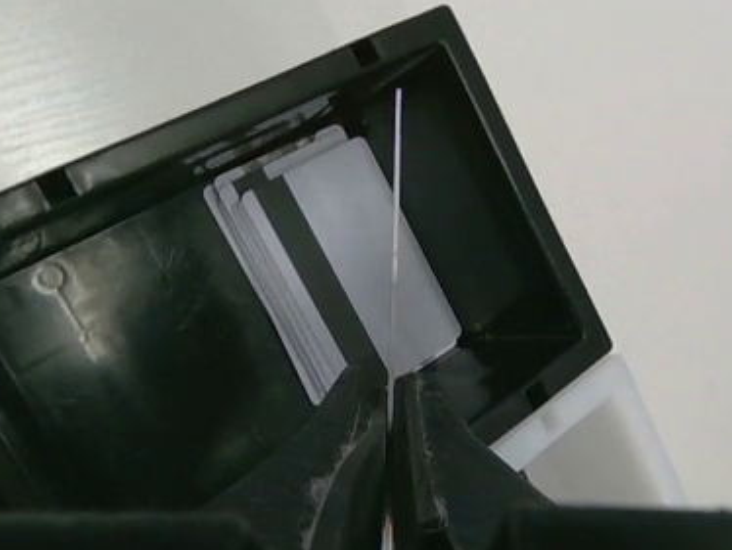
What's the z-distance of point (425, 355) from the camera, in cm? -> 29.1 cm
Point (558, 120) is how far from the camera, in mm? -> 337 mm
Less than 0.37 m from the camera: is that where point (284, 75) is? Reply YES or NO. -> YES
